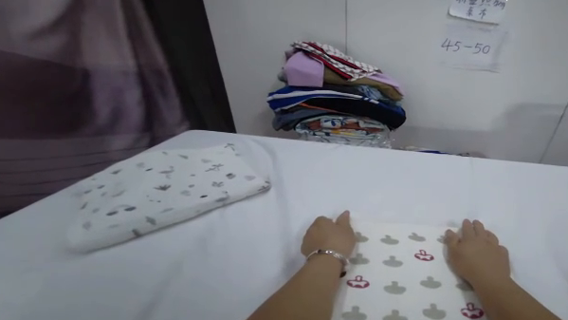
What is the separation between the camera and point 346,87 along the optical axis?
965 millimetres

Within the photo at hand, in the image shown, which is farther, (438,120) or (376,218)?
(438,120)

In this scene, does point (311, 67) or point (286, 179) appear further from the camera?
point (311, 67)

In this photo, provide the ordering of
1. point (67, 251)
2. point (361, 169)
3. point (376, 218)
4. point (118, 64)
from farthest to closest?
point (118, 64) > point (361, 169) > point (67, 251) > point (376, 218)

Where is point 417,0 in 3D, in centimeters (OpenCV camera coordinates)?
(44.7, -76.1, 94.1)

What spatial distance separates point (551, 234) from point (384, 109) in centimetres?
69.7

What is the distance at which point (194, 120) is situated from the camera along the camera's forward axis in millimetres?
2005

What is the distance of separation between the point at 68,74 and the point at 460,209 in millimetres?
1476

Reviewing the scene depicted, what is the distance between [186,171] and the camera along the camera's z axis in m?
0.747

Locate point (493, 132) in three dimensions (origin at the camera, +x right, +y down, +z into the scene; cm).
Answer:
(98.6, -17.8, 119.6)

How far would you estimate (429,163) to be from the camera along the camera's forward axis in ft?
2.303

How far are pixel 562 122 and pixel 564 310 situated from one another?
126.7 centimetres

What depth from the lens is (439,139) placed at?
4.275ft

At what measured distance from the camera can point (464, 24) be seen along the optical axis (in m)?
0.925

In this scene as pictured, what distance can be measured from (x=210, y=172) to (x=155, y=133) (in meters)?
1.069

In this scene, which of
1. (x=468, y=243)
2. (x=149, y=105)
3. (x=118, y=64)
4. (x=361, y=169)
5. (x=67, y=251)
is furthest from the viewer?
(x=149, y=105)

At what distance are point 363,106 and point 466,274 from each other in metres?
0.764

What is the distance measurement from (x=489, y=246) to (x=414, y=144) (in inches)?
40.99

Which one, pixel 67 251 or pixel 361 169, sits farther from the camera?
pixel 361 169

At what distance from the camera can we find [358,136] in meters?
1.000

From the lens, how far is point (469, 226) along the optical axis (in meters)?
0.452

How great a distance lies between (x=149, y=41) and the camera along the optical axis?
5.241ft

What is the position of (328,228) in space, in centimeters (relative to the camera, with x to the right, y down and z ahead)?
(6.9, 14.4, 48.5)
